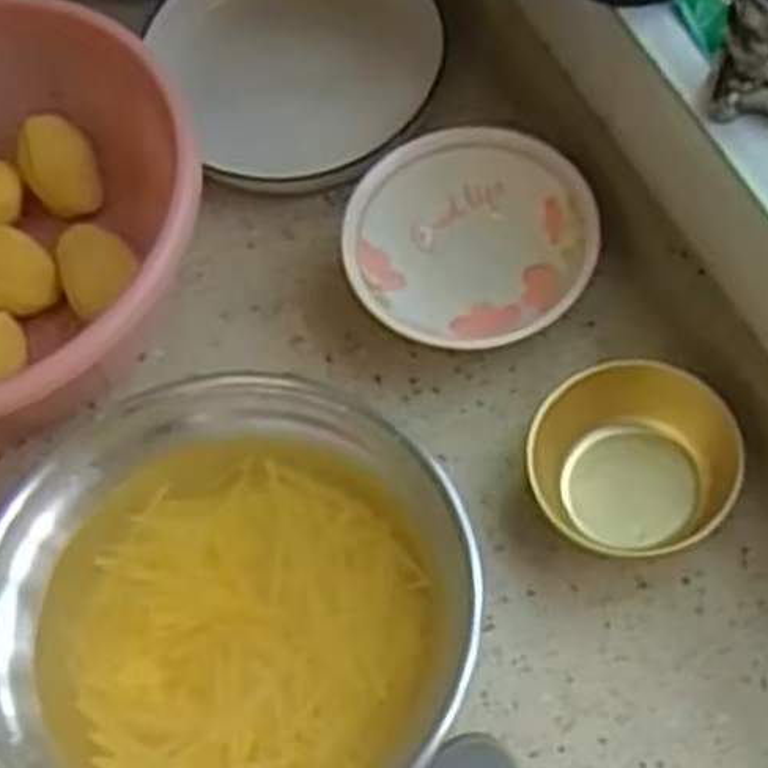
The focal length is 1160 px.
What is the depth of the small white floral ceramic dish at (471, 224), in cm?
71.4
